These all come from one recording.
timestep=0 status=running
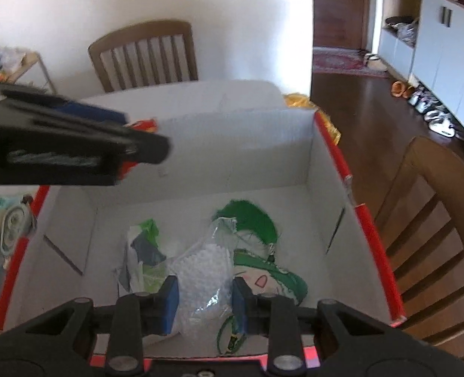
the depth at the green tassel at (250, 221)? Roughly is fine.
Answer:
12 in.
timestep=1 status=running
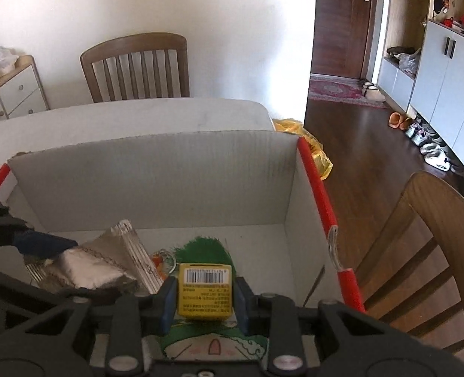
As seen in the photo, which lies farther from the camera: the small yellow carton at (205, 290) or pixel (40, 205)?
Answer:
Pixel (40, 205).
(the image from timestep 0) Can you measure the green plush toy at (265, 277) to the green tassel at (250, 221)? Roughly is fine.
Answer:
4 in.
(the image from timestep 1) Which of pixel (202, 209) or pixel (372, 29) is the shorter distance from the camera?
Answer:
Pixel (202, 209).
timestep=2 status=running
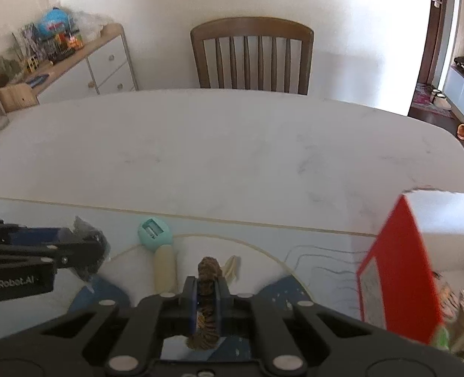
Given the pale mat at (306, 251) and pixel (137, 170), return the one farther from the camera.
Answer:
Pixel (137, 170).
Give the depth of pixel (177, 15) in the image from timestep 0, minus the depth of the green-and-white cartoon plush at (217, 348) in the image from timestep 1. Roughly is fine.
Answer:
33 in.
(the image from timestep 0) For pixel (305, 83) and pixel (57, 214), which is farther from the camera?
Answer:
Pixel (305, 83).
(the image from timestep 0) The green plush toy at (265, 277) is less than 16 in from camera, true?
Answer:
Yes.
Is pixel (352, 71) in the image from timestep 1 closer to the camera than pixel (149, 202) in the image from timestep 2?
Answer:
No.
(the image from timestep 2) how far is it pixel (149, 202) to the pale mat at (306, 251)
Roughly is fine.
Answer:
7 in.
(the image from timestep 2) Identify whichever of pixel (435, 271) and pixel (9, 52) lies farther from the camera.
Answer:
Pixel (9, 52).
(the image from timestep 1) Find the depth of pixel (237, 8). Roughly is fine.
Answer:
37 in.
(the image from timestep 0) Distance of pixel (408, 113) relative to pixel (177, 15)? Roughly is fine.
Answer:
69 in.
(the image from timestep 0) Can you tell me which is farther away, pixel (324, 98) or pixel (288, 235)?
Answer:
Pixel (324, 98).
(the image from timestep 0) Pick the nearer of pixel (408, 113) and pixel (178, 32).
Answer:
Pixel (178, 32).
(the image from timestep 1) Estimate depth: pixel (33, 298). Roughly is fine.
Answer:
4 in.
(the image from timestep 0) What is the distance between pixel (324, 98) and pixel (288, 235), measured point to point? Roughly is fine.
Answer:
73 in.
